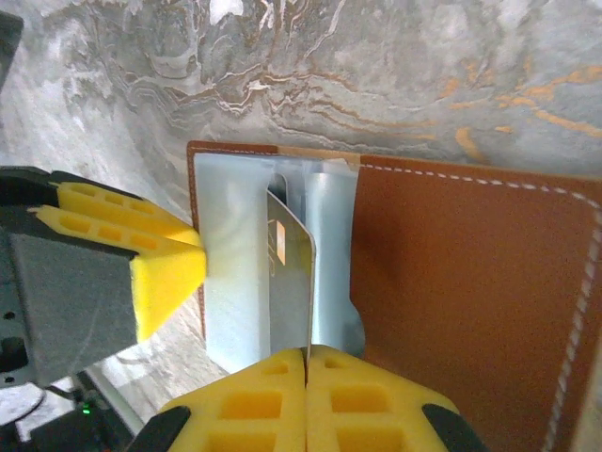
11 mm forward along the gripper axis — would that still leave it short of the silvery credit card seen at (292,274)?
Yes.
I'm trying to aim at the silvery credit card seen at (292,274) — tell me the sideways and up/down shift. Report lengths in mm. Roughly is fine. Just the number. Positive means left and down.
(4, -10)
